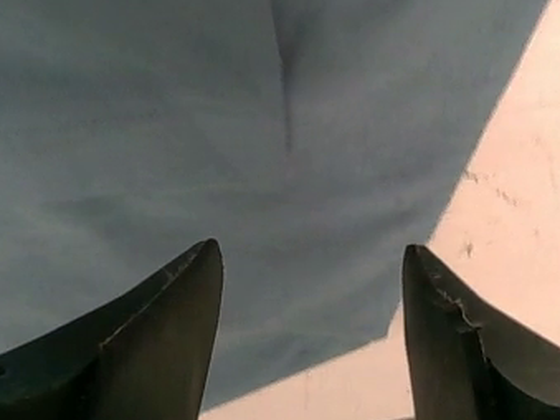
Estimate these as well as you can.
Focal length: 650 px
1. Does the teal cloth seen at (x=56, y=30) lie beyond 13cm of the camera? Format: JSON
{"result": true}
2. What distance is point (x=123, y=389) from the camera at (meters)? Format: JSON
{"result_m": 0.086}
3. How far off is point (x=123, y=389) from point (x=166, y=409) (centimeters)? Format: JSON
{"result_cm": 2.3}
